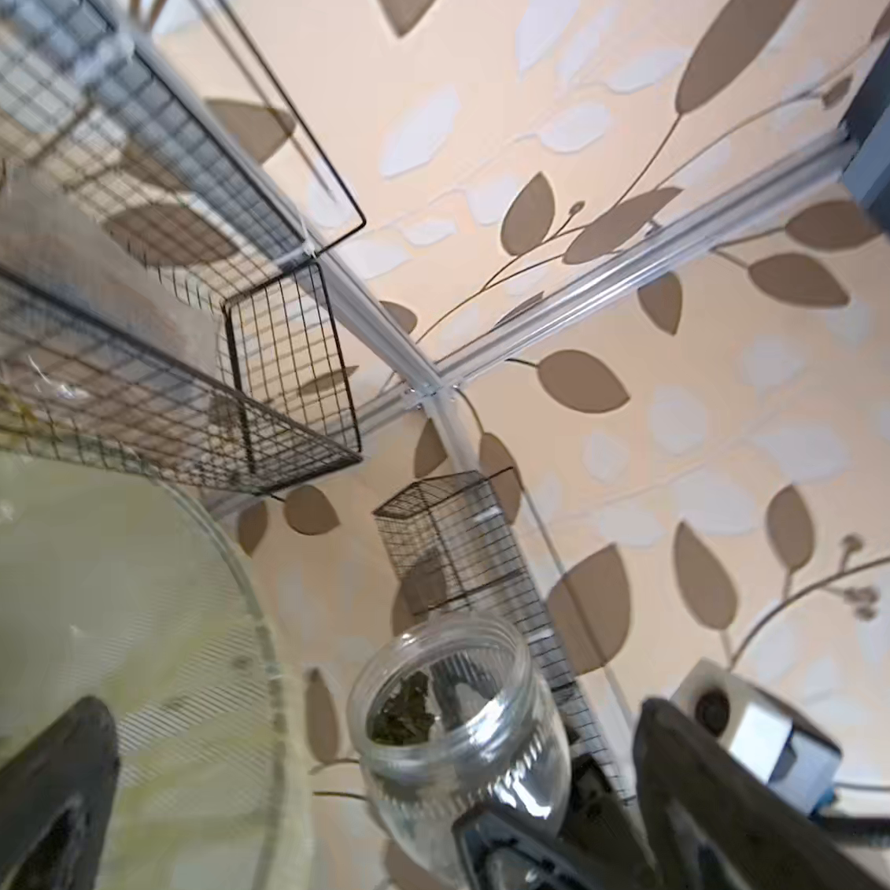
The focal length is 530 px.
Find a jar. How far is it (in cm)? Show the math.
Position in the image: (490, 751)
Endpoints: (367, 792), (551, 700)
Apparent size = √((551 − 367)² + (792 − 700)²) = 206 px
Real size ≈ 8.0 cm
Depth = focal length × real size ÷ apparent size = 530 × 8.0 ÷ 206 = 20.6 cm
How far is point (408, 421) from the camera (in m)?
0.752
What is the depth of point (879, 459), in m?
0.545
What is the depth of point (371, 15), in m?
0.292
